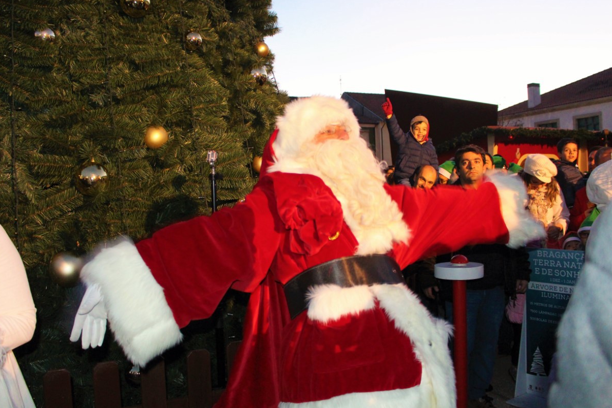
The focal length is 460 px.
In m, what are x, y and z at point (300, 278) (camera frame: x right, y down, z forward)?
(-0.03, 0.38, 2.36)

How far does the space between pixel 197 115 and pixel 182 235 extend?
1.59 meters

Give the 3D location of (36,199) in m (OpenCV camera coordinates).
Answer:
(-1.79, -0.03, 3.07)

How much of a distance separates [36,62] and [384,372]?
2.98 metres

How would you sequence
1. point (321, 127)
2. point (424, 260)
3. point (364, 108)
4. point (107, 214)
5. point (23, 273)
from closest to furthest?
point (23, 273), point (321, 127), point (107, 214), point (424, 260), point (364, 108)

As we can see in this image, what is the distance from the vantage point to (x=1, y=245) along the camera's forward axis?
2.01 m

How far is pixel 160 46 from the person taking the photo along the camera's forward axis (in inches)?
138

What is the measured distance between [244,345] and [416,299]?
960 millimetres

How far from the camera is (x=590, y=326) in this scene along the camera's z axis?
0.87 meters

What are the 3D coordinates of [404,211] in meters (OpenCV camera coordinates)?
(0.57, 0.04, 2.68)

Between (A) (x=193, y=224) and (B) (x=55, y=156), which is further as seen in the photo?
(B) (x=55, y=156)

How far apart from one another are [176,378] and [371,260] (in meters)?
2.09

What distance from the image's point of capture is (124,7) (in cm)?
335

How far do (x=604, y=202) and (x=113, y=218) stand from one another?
3505 millimetres

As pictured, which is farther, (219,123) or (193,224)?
(219,123)

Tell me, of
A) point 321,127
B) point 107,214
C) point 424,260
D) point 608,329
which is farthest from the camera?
point 424,260

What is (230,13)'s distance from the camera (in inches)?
185

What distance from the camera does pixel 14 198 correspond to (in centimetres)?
305

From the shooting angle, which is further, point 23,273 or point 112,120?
point 112,120

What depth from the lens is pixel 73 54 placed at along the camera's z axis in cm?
326

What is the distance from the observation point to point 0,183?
3.04 meters

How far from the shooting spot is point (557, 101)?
107 ft

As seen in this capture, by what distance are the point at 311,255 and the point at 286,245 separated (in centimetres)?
16
